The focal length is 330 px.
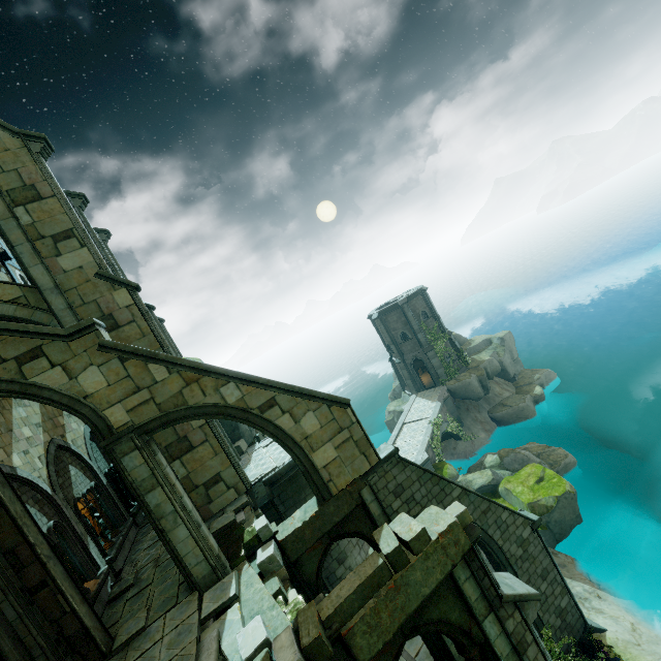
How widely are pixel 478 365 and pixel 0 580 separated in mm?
35283

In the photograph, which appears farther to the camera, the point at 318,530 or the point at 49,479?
the point at 49,479

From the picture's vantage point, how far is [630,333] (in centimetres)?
4841

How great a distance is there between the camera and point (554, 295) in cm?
7481

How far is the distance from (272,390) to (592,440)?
32563mm

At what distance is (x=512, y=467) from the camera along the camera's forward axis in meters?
23.5

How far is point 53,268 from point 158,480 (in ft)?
29.4

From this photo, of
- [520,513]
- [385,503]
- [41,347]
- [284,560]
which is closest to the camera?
[41,347]

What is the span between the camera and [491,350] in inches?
1486

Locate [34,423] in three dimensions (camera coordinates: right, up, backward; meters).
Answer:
(-11.38, -3.59, -12.71)

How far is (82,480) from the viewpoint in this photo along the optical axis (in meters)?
13.8

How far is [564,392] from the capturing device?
122 feet

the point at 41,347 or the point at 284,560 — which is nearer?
the point at 41,347

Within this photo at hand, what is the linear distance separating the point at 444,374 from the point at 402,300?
28.9ft

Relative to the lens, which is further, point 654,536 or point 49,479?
point 654,536

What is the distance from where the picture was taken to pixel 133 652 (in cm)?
768

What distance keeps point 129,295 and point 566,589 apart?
20549 millimetres

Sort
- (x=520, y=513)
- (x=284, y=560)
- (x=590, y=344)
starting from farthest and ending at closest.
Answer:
(x=590, y=344) → (x=520, y=513) → (x=284, y=560)

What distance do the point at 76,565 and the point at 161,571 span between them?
9.52 feet

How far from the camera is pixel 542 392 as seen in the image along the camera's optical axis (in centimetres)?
3153

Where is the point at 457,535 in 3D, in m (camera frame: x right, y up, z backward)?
(2.62, -4.24, -6.84)

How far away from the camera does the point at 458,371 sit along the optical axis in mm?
35062

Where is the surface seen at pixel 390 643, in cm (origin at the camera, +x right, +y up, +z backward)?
(114, -594, -626)
